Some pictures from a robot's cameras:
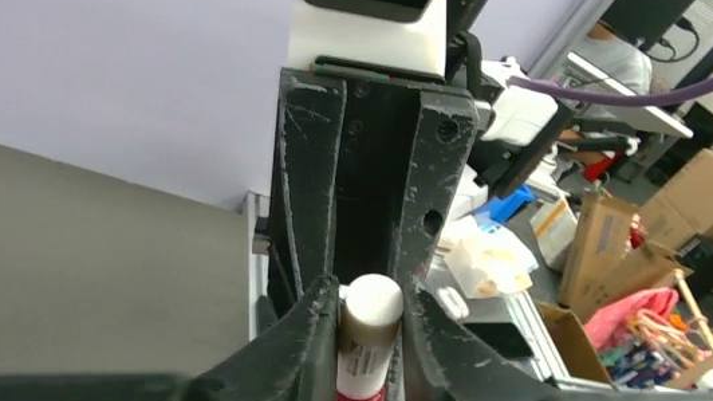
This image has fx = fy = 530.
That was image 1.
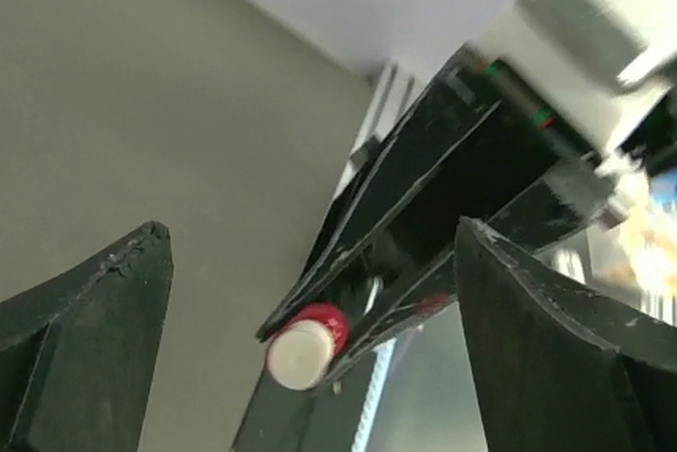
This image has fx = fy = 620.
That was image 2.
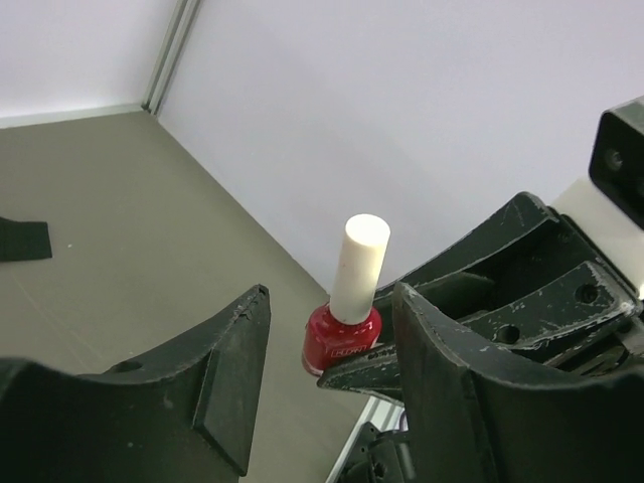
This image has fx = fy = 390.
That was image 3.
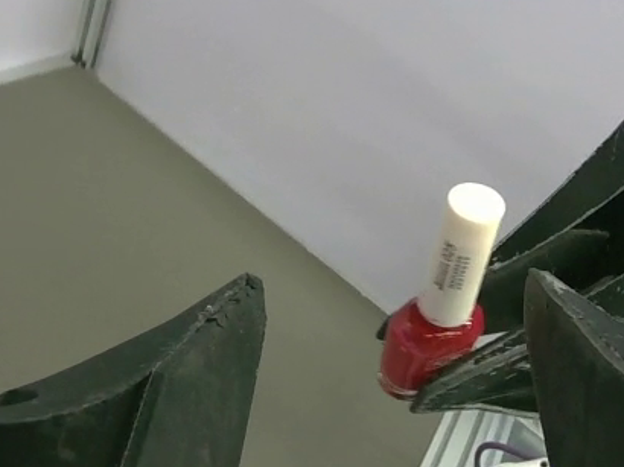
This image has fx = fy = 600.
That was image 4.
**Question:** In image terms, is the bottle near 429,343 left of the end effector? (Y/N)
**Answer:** N

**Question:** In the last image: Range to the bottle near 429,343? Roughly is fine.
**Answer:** roughly 18 centimeters

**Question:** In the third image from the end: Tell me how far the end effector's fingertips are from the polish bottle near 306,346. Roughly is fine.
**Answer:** roughly 4 centimeters

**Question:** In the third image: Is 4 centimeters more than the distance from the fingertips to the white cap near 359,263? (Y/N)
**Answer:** Y

